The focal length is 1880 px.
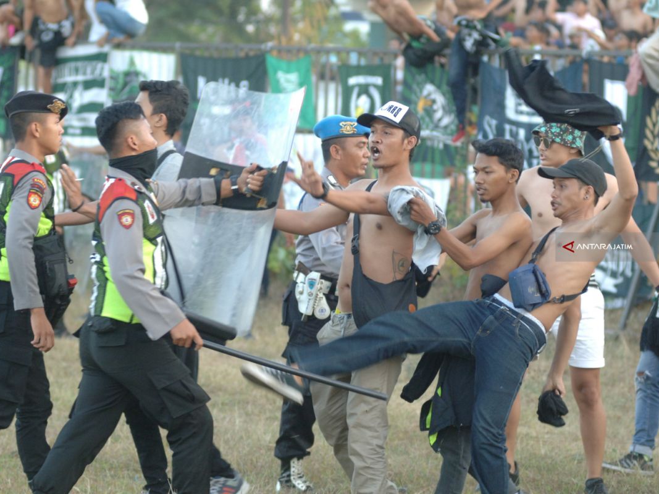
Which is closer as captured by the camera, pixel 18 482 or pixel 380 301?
pixel 380 301

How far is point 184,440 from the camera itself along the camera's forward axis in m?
8.59

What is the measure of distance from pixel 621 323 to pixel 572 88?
2.40 m

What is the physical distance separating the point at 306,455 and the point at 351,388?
266cm

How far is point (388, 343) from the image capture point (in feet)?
28.3

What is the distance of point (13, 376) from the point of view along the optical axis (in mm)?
9639

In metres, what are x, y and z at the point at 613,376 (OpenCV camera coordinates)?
(2.46, 1.12, 16.28)

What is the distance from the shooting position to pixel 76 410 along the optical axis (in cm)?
874

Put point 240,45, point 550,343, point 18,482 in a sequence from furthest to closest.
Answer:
point 240,45 > point 550,343 > point 18,482

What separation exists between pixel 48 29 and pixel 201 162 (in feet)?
48.6

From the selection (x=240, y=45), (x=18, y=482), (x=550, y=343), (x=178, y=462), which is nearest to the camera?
(x=178, y=462)

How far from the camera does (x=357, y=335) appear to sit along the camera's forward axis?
878cm

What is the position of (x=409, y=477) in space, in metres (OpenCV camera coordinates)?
(0.49, 1.41, 11.50)

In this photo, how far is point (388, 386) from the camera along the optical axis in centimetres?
922

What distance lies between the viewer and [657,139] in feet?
58.4

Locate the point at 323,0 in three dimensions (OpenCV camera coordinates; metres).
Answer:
(-0.09, -3.81, 29.03)

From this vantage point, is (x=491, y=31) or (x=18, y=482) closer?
(x=18, y=482)

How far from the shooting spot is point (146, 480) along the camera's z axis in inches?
384

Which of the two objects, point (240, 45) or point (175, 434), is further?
point (240, 45)

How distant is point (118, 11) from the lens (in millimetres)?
22914

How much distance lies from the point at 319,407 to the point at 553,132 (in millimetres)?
2179

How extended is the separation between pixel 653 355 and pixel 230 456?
279cm

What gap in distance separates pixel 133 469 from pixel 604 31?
51.8 feet
